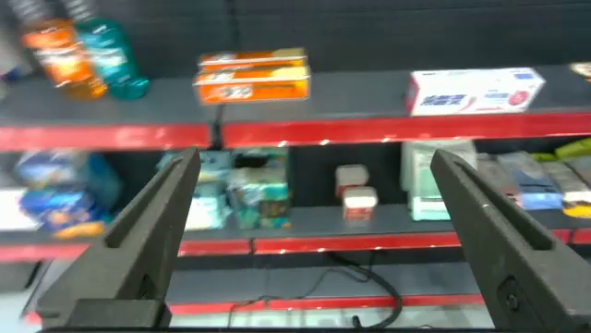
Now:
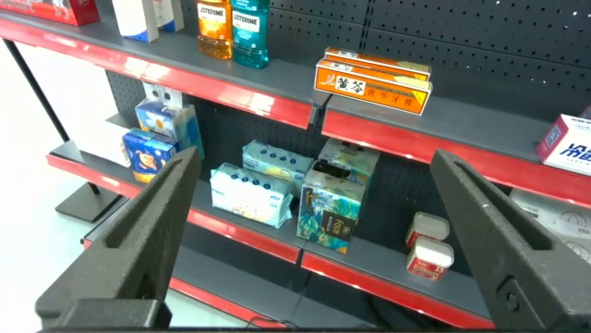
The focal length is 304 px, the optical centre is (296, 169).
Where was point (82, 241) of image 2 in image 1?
[25, 315]
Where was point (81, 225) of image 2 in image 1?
[14, 297]
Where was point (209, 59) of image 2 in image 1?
[81, 103]
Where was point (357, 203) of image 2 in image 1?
[283, 185]
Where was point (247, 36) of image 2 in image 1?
[115, 69]
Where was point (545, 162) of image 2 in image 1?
[413, 114]
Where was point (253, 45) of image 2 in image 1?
[125, 77]
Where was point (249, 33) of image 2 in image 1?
[116, 66]
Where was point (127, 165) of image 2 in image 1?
[36, 228]
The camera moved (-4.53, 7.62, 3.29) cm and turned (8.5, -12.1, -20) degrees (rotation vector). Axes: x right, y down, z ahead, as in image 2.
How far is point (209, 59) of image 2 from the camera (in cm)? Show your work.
In image 1: (81, 103)
Lens distortion: small
Corrected for the turn = (81, 103) rotated by (-8.5, 12.1, 20) degrees = (192, 103)
Shift in y = 103 - 59 = 44 px
Pixels from centre = 103 - 169 = -66 px
Depth = (focal length * move down - pixels from centre * move ahead) / shift = (304 * 7.62 - (-66) * 3.29) / 44 = (2316.48 - (-217.14)) / 44 = 2533.62 / 44 = 57.6 cm
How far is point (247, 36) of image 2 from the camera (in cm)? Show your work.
In image 1: (115, 69)
Lens distortion: small
Corrected for the turn = (115, 69) rotated by (-8.5, 12.1, 20) degrees = (229, 84)
Shift in y = 84 - 36 = 48 px
Pixels from centre = 84 - 169 = -85 px
Depth = (focal length * move down - pixels from centre * move ahead) / shift = (304 * 7.62 - (-85) * 3.29) / 48 = (2316.48 - (-279.65)) / 48 = 2596.13 / 48 = 54.1 cm
